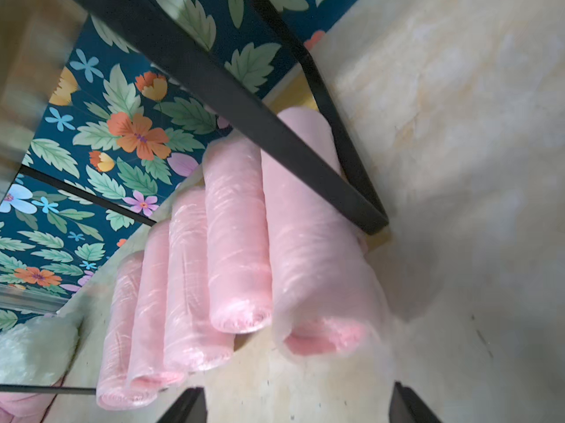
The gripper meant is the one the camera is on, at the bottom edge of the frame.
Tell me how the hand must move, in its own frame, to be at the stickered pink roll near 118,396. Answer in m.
Move the gripper 0.140 metres to the left, 0.129 metres down and 0.096 metres forward.
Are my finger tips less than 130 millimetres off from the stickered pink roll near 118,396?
no
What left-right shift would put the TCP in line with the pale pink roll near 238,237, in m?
From here, 0.032 metres to the left.
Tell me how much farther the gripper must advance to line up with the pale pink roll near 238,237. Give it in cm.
Estimated 10.1 centimetres.
